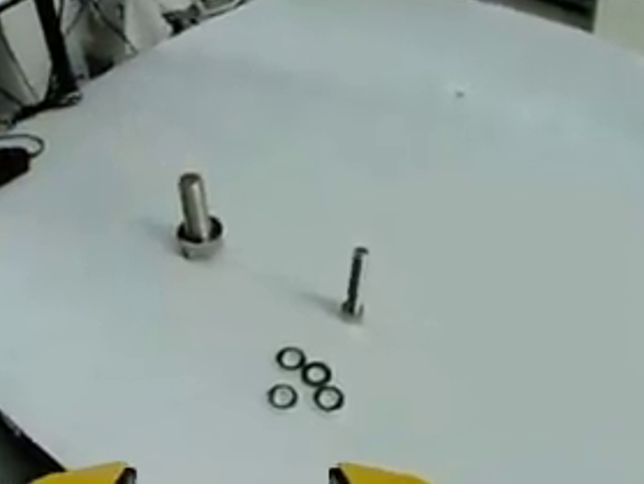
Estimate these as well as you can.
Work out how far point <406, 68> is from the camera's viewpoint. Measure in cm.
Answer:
67
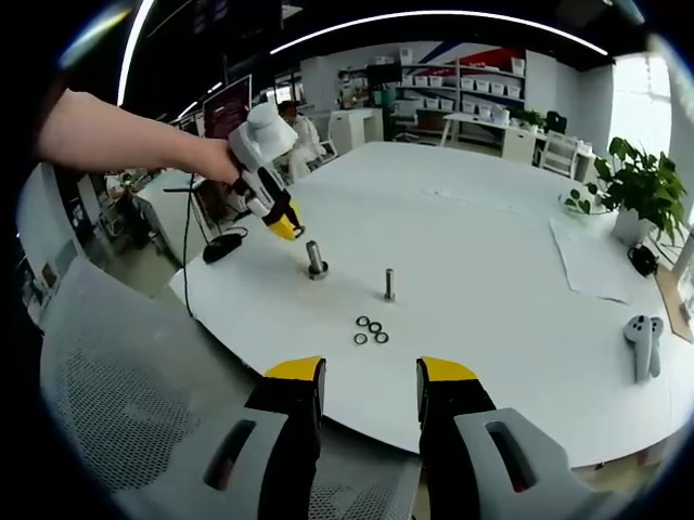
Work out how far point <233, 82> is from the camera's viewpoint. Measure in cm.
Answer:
52
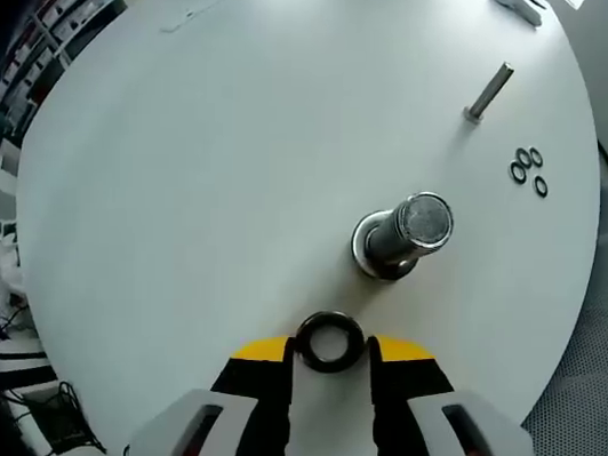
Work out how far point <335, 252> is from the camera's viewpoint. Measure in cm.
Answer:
13
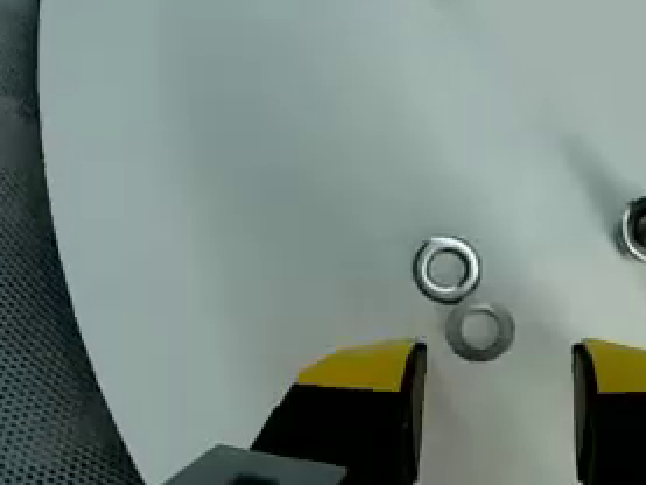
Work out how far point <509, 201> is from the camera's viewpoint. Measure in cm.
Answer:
14
